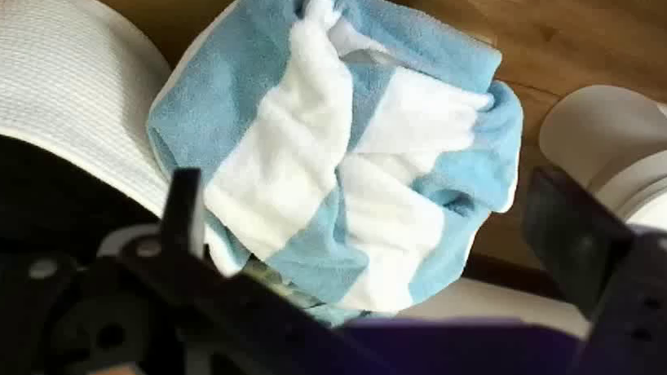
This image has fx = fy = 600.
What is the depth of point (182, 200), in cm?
14.0
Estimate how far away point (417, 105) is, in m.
0.573
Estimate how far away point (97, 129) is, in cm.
55.4
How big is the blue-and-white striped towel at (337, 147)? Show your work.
Physical span ≈ 36.8 cm
Edge pixels: (166, 84), (504, 210)
Apparent span = √((504 − 166)² + (210 − 84)²) = 361 px
